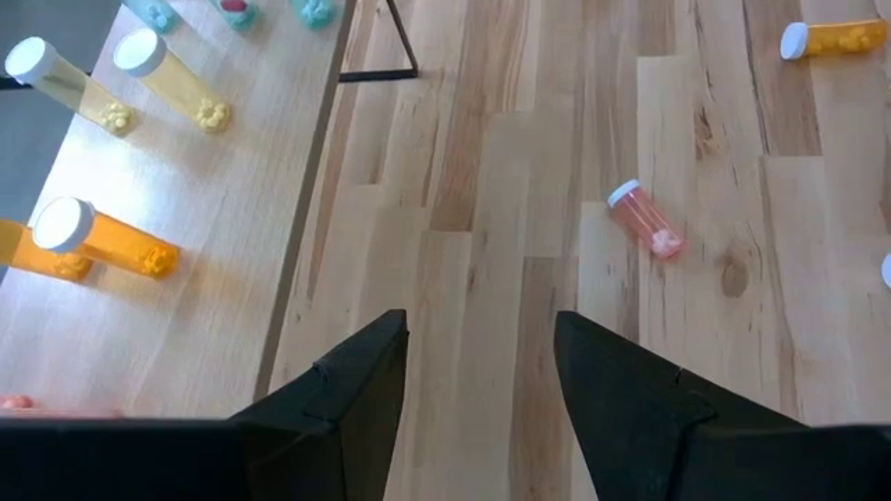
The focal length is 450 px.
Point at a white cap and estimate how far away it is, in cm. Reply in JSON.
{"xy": [63, 224], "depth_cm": 20.2}
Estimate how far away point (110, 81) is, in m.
0.32
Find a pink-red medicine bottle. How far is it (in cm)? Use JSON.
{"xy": [632, 206], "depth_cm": 35.1}
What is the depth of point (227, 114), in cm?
28.2
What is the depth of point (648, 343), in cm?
32.3
